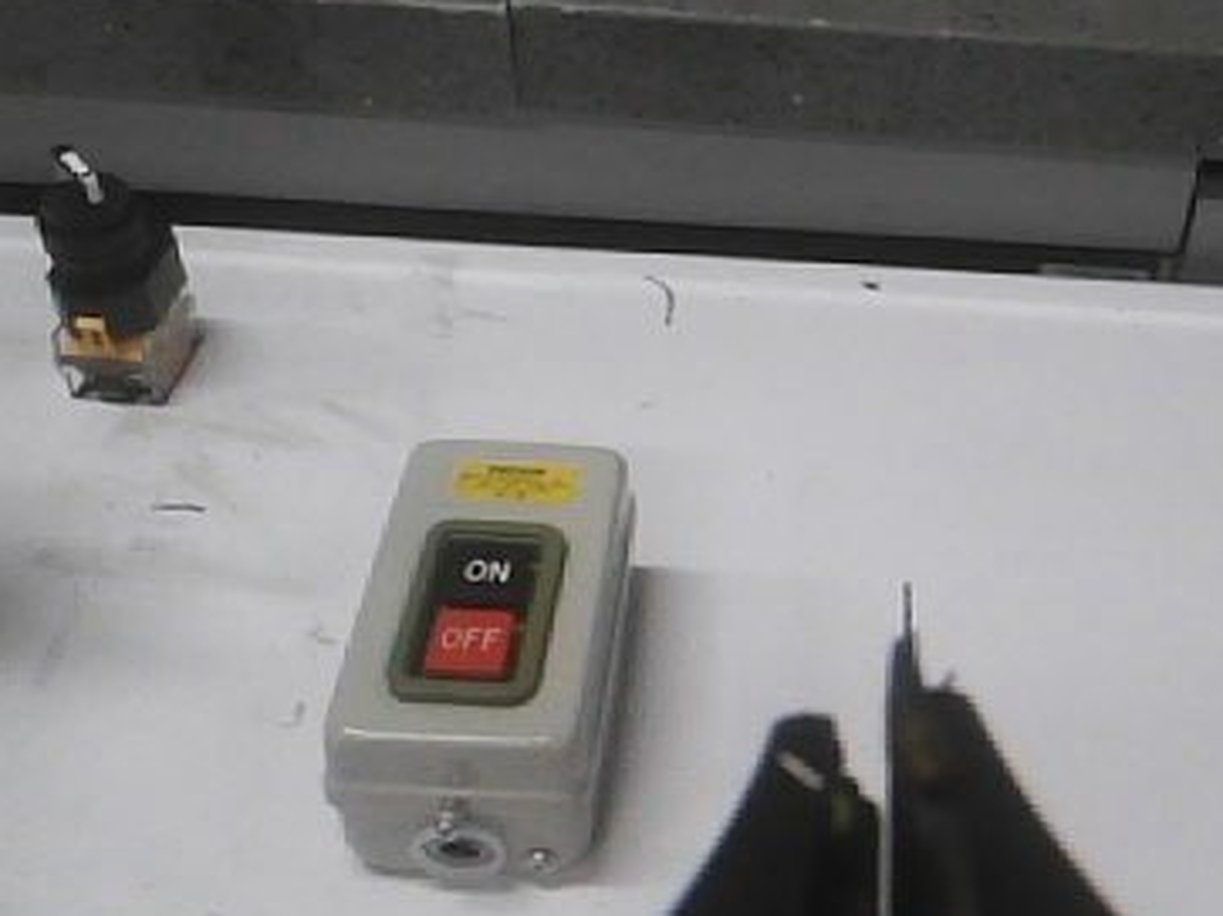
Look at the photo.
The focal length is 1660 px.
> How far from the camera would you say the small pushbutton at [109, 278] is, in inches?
Approx. 18.7 inches
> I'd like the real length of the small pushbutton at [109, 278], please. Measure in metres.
Approx. 0.069 metres
